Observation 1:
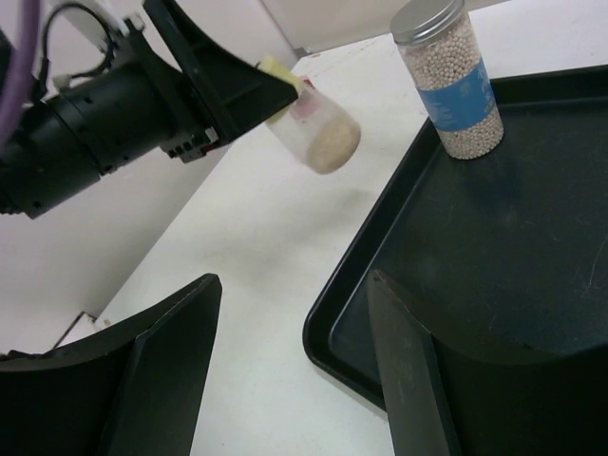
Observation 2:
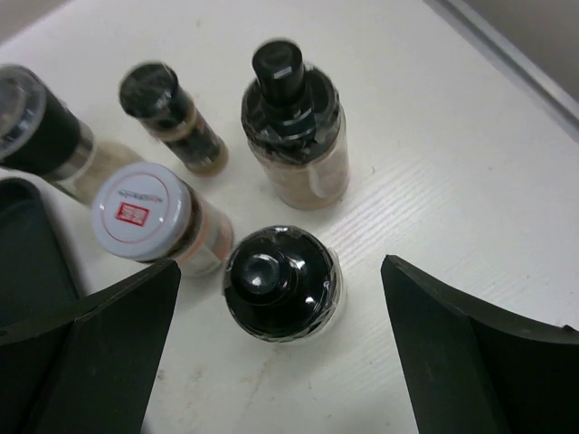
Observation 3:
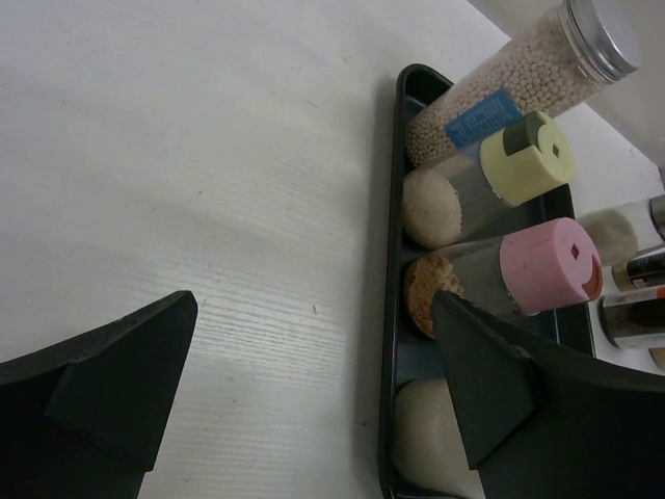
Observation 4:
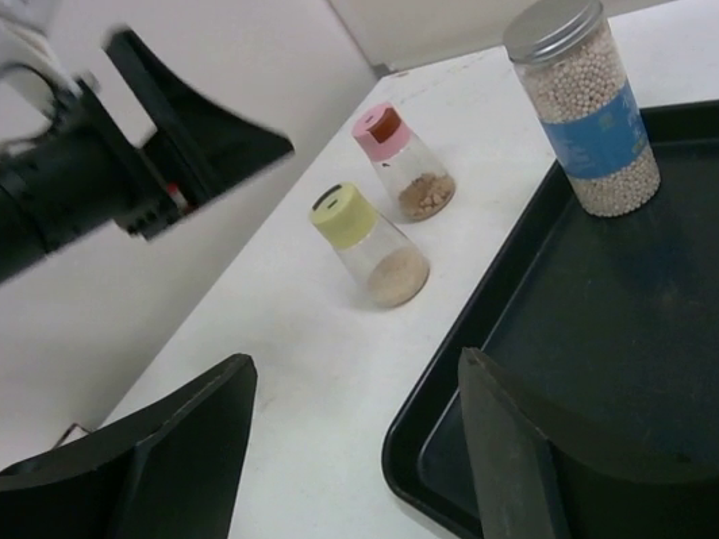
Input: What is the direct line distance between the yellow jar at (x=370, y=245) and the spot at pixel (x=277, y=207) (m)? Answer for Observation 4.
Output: 0.385 m
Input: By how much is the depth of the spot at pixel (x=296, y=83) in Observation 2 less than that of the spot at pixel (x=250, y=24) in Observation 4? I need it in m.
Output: 0.635 m
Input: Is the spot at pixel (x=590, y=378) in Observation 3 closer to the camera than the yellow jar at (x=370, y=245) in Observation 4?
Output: yes
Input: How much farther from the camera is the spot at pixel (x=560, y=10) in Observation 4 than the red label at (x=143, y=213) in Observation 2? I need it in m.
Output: 0.108 m
